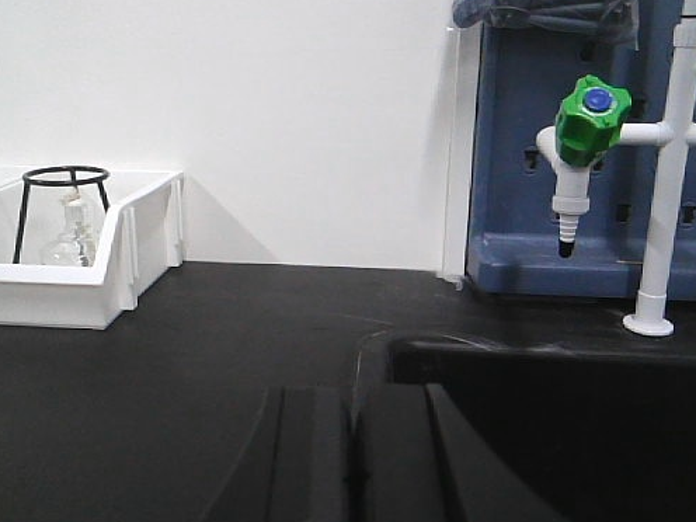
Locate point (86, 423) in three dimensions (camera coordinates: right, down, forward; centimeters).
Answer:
(-18.8, 11.7, 50.3)

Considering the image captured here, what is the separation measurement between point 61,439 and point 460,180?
49.7cm

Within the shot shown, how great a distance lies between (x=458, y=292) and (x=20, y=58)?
1.853 ft

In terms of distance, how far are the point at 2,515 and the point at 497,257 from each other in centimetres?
50.0

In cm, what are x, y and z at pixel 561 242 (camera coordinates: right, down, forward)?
(15.6, -1.4, 50.6)

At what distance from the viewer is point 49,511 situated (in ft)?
1.35

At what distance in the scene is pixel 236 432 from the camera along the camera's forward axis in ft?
1.61

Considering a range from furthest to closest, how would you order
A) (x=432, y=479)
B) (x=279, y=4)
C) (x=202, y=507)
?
(x=279, y=4), (x=202, y=507), (x=432, y=479)

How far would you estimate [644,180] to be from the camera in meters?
0.75

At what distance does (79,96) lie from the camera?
2.638 feet

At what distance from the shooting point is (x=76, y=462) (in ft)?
1.50

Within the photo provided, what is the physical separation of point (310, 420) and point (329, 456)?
0.01 metres

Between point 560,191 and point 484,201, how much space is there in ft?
0.93

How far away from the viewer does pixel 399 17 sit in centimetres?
75.0

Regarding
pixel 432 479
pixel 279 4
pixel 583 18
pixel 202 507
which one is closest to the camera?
pixel 432 479

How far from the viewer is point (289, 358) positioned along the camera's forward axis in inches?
23.79

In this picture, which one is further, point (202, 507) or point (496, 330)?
point (496, 330)

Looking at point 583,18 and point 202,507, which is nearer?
point 202,507

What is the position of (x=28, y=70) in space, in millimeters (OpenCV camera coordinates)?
(-367, -219, 799)

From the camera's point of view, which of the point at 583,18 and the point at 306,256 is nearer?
the point at 583,18

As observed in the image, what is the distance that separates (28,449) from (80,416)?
4.7 centimetres

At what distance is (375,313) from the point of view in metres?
0.70

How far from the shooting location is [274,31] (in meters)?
0.77
